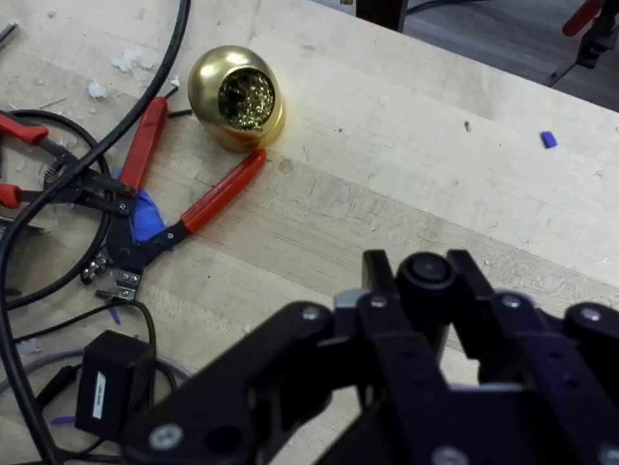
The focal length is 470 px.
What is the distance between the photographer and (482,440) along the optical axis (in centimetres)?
7.9

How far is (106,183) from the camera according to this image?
37.9 centimetres

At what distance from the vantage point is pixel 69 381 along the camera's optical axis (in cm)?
37.6

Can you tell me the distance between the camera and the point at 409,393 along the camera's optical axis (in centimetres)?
8.4

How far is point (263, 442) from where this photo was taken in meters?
0.094

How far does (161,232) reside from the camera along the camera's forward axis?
0.383 metres

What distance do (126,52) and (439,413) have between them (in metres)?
0.416

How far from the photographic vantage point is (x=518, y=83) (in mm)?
384

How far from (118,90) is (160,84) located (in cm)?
4.2

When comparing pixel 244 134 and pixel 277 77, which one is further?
pixel 277 77

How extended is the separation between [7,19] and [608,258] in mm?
543

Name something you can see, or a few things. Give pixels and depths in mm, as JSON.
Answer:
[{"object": "white sticker", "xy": [100, 396], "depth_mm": 336}, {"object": "small black box", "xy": [117, 369], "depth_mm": 328}]

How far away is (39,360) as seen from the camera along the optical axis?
0.382 m

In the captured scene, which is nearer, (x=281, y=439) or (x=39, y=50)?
(x=281, y=439)

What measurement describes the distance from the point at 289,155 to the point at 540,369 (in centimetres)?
32.0

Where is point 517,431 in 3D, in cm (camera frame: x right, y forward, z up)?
(3.7, 8.3, -3.6)

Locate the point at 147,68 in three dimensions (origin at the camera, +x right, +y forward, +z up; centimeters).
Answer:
(-13.7, 41.1, 13.9)

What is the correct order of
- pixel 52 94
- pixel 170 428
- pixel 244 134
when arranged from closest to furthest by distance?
pixel 170 428, pixel 244 134, pixel 52 94
